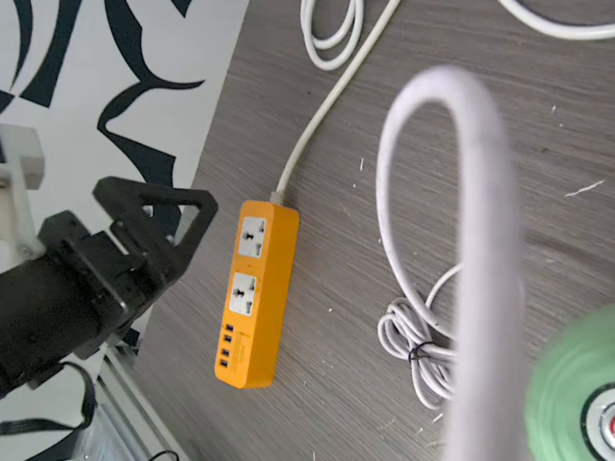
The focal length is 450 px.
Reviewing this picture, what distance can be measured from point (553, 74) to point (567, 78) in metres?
0.010

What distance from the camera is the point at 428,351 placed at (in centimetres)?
31.1

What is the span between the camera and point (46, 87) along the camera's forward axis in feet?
1.794

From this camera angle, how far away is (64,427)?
67.6cm

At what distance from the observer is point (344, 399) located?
0.362 m

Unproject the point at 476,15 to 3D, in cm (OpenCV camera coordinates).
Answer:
(12.7, -14.8, 33.6)

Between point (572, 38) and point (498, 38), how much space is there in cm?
5.6

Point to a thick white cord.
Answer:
[480,309]

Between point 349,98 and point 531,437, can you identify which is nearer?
point 531,437

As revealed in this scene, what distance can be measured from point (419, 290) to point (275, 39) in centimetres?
30.9

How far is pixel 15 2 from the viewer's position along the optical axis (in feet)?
1.685

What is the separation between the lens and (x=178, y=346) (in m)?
0.557

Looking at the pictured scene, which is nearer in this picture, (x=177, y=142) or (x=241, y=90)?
(x=241, y=90)

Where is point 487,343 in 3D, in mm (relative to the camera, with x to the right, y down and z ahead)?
(32, 19, 74)

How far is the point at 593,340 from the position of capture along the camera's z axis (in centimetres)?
14.0

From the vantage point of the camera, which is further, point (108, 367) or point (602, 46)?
point (108, 367)

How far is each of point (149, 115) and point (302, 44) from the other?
0.218 m

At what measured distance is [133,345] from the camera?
2.264 ft
